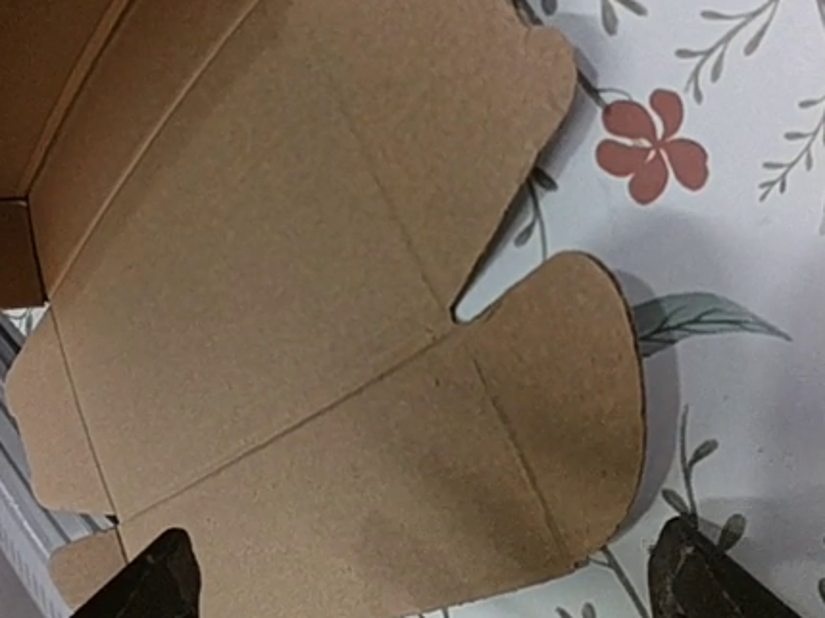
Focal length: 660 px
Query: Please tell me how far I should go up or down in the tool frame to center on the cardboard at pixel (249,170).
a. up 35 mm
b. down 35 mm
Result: a
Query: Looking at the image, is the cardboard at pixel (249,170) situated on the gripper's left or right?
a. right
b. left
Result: b
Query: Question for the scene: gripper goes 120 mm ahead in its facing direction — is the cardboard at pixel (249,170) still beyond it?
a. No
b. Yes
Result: a
